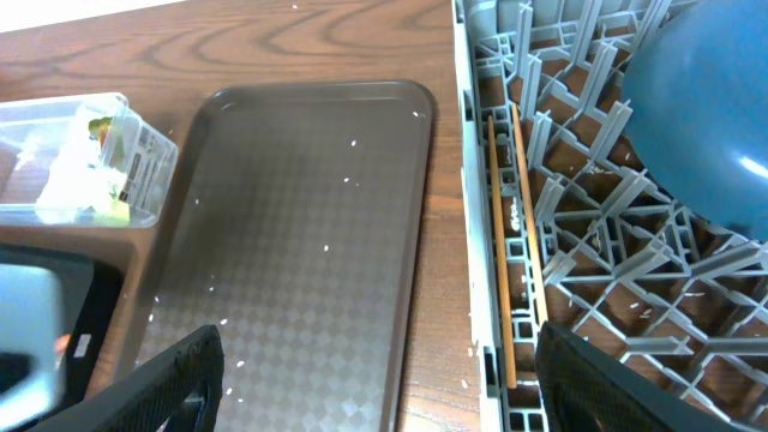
[request] From the wrist camera, does the grey rack at column 657, row 282 show up left or right of the gripper?
[reply] right
[request] Is the dark brown serving tray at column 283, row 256 rightward of where the gripper currently is? (yes/no)
[reply] no
[request] remaining fingertip advance to the dark brown serving tray? [mm]
[reply] 276 millimetres
[request] How far does the arm still need to advance before the fingertips are even with the grey rack at column 657, row 282? [mm]
[reply] 183 millimetres
